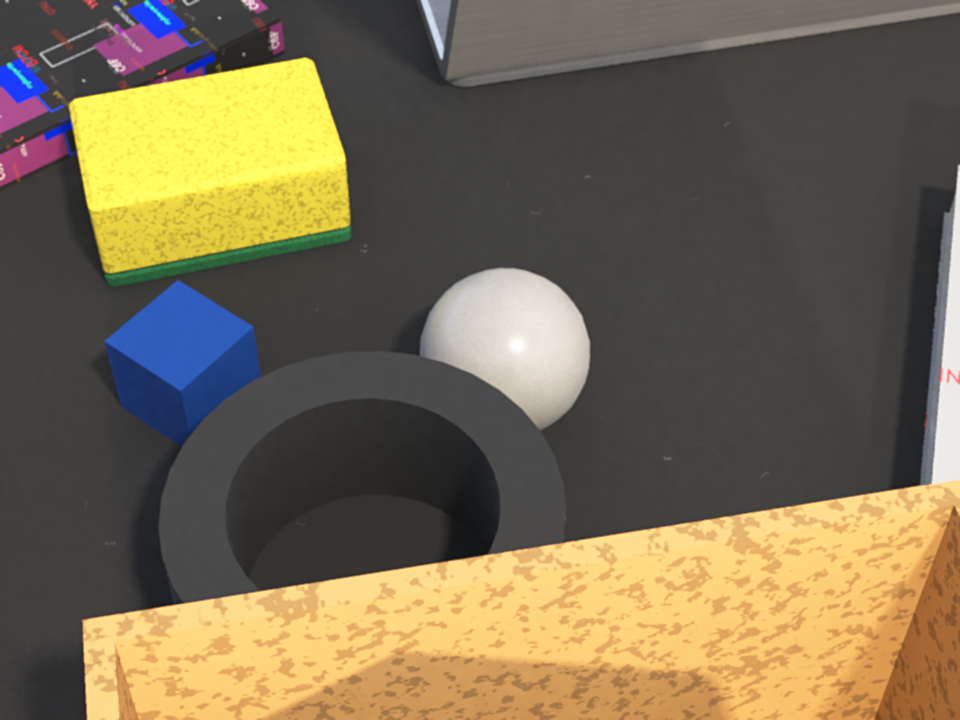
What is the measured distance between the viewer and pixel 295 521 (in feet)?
1.72

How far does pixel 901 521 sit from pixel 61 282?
0.32m

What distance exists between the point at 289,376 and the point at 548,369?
0.254 ft

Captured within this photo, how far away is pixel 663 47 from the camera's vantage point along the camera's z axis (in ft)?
2.16

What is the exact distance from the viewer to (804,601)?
0.40m

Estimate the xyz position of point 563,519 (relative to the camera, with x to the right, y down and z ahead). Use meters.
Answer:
(0.023, 0.044, 0.466)

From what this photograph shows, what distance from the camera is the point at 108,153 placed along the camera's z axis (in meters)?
0.57

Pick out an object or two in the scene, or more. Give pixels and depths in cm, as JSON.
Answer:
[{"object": "block", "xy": [181, 360], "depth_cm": 52.3}]

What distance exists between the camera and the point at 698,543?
37.5cm

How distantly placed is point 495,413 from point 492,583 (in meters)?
0.12

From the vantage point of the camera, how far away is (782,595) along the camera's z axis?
1.307ft

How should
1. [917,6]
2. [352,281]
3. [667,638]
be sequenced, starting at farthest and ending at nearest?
[917,6], [352,281], [667,638]

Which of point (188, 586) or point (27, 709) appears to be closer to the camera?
point (188, 586)

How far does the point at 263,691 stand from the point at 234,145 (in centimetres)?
24.1

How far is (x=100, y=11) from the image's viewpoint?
0.66 m

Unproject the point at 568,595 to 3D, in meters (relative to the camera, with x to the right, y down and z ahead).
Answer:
(0.020, 0.053, 0.380)

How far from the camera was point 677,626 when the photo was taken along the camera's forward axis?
0.40m

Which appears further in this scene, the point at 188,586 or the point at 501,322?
the point at 501,322
